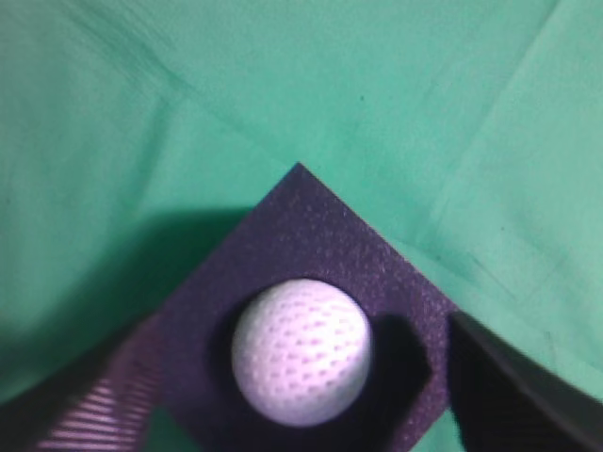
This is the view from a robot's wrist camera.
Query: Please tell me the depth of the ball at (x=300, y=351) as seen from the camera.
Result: 124 millimetres
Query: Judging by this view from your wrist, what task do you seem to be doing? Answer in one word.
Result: Grasping
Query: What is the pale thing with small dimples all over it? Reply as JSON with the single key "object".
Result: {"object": "golf ball"}
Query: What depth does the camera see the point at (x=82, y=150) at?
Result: 240 millimetres
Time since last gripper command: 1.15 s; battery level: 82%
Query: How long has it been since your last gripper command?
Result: 1.15 s
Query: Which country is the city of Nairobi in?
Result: Kenya
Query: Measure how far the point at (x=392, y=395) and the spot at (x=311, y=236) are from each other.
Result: 57 millimetres
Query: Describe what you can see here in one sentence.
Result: A white golf ball rests on a dark, square-looking object above a creased green cloth, with blurry dark gripper fingers on either side.
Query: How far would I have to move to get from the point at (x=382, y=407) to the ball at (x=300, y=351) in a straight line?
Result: 28 millimetres
